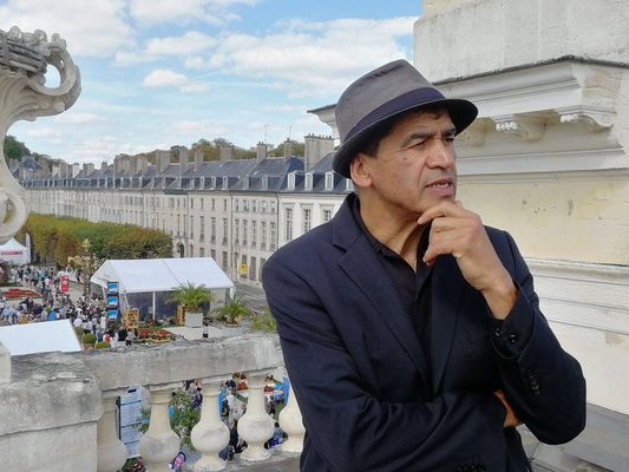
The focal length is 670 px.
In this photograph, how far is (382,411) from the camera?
168cm

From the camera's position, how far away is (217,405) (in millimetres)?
3398

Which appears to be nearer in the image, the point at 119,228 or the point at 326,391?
the point at 326,391

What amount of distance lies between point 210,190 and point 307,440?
191ft

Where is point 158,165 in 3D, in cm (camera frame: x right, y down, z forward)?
(-1677, -756, 7228)

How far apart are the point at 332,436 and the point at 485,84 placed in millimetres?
2642

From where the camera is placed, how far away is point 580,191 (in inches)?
147

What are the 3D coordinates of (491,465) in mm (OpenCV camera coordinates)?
(446, 578, 1700)

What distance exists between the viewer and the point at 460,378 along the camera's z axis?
176cm

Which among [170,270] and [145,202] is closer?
[170,270]

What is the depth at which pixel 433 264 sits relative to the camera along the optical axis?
1827 millimetres

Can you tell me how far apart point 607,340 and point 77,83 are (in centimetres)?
293

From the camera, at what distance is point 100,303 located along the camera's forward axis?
127ft

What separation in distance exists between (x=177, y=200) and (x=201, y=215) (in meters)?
5.04

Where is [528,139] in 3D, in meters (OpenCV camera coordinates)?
(1.24, -0.56, 3.91)

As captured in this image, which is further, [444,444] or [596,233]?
[596,233]

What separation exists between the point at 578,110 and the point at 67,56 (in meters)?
2.40

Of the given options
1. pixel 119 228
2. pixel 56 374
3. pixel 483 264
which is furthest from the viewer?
pixel 119 228

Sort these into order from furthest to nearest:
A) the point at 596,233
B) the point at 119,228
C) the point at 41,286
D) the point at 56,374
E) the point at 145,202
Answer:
the point at 145,202
the point at 119,228
the point at 41,286
the point at 596,233
the point at 56,374

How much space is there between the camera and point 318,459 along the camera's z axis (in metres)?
1.82

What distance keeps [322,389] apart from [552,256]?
2.61 metres

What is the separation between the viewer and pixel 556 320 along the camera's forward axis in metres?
3.88

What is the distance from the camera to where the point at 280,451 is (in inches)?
142
